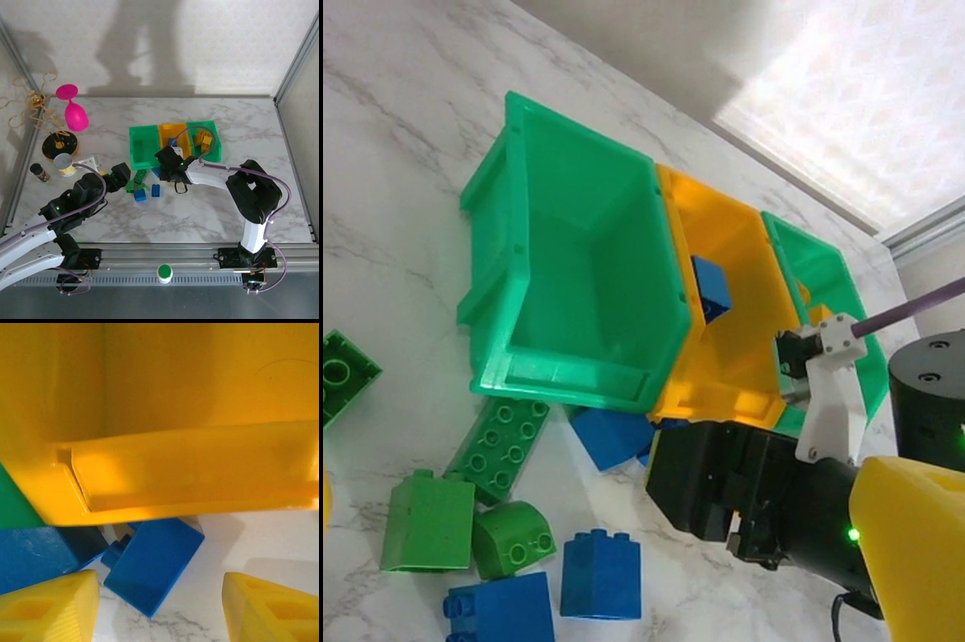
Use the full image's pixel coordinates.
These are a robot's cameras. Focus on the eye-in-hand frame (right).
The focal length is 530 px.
Pointing the fingers straight at the sloped green brick near <429, 521> calls for a shift of 0.072 meters to the left and 0.122 meters down.
In the gripper's forward direction, the gap from the tips to the green plate near <499, 449> measures 0.142 meters.
The distance separating the stray blue brick near <710, 288> from the fingertips is 0.305 meters.
The off-center distance of the low blue brick near <499, 613> from the gripper centerline is 0.040 meters to the left.
